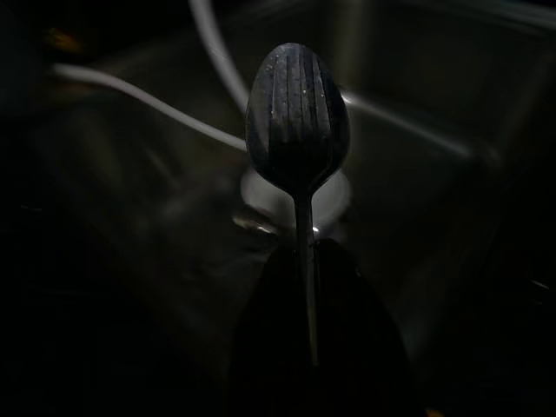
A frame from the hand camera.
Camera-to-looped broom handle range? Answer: I can't tell, because I don't see any looped broom handle.
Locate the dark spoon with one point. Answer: [297, 114]
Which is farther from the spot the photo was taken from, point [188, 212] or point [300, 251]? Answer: point [188, 212]
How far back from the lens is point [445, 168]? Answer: 0.432 m
